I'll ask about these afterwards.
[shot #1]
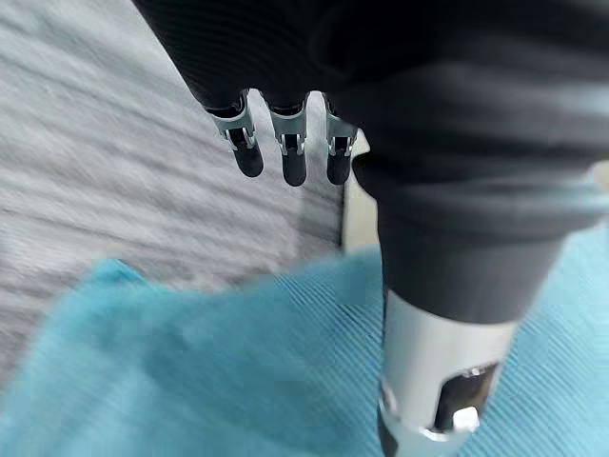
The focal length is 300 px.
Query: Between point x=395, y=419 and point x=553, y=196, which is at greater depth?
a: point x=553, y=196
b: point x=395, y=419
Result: b
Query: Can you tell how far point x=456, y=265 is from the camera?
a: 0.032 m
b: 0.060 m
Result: b
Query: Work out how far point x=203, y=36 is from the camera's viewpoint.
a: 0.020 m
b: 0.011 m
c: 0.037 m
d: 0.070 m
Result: d
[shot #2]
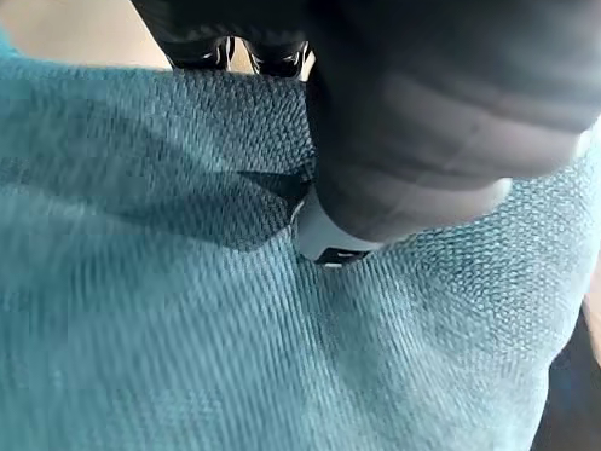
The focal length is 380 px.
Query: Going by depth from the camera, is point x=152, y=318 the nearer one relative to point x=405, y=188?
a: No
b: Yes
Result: a
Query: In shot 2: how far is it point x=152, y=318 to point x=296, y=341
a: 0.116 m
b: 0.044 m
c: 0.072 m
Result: b
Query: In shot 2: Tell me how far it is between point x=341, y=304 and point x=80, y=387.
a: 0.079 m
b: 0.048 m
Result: a
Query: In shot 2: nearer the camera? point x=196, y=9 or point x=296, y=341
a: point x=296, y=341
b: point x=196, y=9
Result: b
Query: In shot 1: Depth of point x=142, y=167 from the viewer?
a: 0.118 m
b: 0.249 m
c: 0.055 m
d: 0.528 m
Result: d
